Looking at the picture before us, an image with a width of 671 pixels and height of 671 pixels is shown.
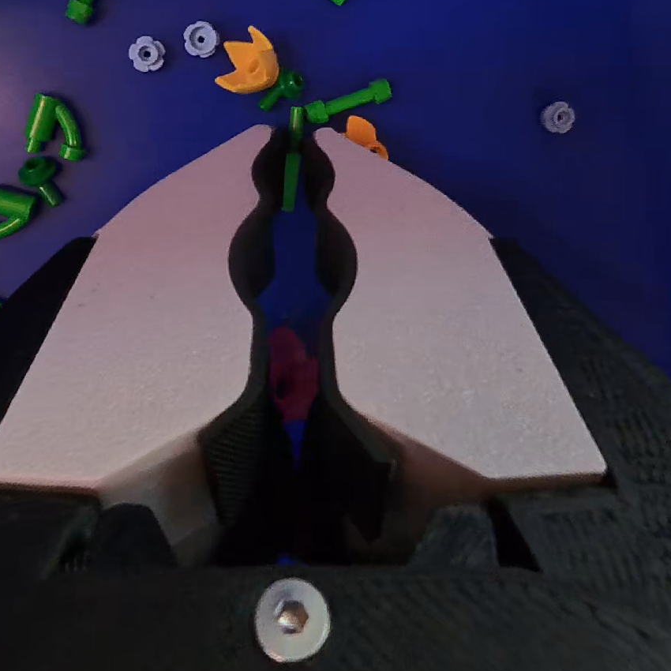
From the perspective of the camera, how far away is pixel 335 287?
10.5 cm

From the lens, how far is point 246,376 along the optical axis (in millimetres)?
76

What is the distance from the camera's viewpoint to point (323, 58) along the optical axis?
0.134m

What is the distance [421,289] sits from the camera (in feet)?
0.286

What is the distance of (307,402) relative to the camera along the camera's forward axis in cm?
16.0

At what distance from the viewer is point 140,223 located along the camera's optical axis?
94 millimetres

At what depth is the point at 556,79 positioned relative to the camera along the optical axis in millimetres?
145

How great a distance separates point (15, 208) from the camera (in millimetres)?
129

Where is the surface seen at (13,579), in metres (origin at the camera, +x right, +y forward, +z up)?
(-0.028, 0.061, -0.020)

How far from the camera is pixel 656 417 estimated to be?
0.245 feet
